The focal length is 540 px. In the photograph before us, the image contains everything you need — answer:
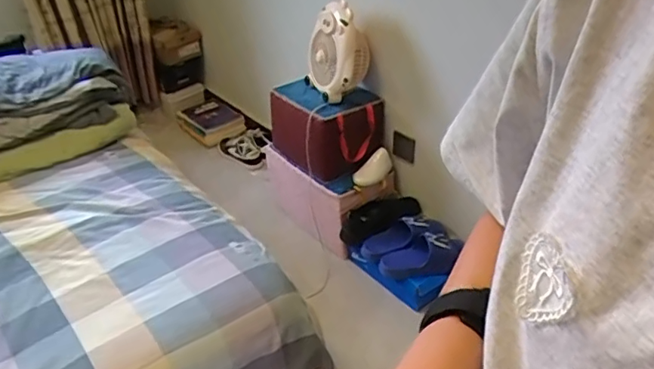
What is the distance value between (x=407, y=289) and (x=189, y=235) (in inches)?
24.16

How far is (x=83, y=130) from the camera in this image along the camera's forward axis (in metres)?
1.43

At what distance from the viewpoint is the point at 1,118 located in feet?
4.42

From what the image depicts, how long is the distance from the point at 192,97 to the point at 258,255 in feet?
4.43

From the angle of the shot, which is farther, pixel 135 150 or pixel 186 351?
pixel 135 150

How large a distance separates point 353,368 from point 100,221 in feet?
2.40

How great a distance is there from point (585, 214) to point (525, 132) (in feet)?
0.32

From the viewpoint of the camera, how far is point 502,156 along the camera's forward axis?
1.057 ft

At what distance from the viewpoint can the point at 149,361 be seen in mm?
966

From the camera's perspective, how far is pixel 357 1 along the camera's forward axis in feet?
4.83

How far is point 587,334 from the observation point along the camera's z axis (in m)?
0.21

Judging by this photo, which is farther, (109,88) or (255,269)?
(109,88)

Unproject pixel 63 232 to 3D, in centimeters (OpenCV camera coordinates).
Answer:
(-58.7, 10.7, 119.5)

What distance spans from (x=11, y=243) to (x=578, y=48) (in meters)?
1.25

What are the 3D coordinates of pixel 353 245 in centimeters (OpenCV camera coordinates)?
(8.0, 18.0, 159.5)

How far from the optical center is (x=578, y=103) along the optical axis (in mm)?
246

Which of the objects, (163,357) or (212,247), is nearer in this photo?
(163,357)

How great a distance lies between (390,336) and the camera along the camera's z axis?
1489 millimetres

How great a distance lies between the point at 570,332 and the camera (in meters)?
0.22

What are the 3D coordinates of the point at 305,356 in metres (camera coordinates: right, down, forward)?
(-0.043, 0.339, 1.062)

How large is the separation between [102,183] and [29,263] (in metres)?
0.27

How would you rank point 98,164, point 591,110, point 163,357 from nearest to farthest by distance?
point 591,110 < point 163,357 < point 98,164

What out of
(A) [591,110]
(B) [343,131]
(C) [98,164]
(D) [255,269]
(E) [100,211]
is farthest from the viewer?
(B) [343,131]
